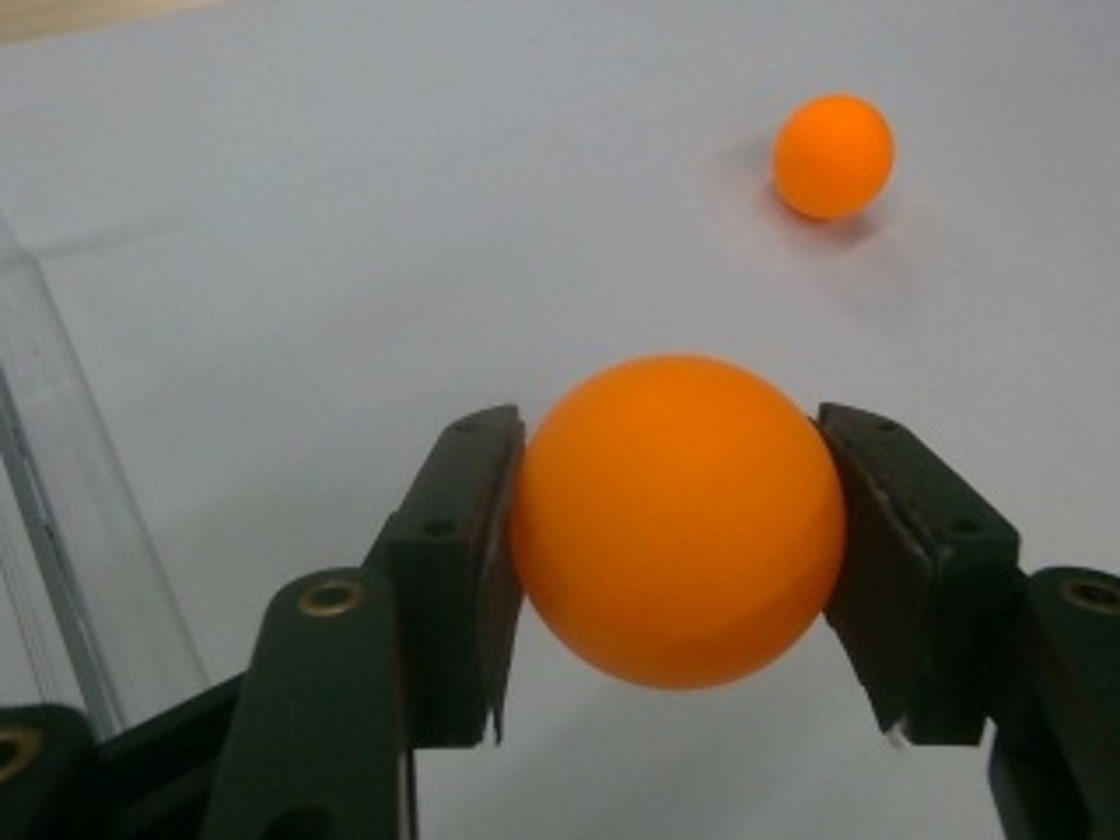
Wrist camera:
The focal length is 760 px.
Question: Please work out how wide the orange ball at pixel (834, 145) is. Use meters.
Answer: Around 0.037 meters.

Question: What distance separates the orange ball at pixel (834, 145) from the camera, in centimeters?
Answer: Around 24.3 centimeters.

